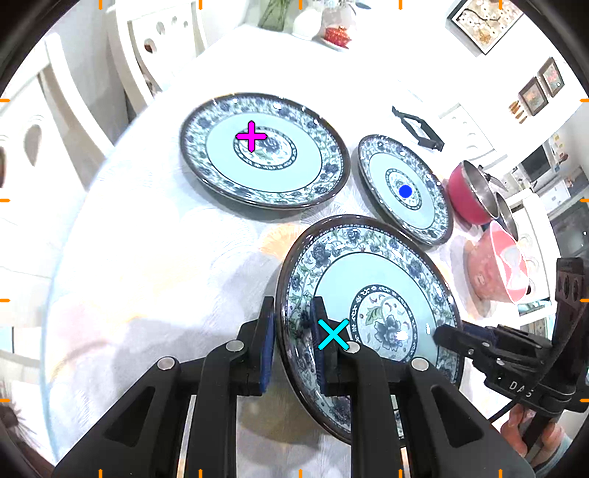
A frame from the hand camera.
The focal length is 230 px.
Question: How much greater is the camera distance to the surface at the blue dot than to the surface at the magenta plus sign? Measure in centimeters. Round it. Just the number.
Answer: 5

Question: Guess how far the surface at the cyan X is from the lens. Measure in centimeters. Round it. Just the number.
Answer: 9

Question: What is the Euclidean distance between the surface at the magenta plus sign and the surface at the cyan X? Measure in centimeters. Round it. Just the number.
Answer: 21

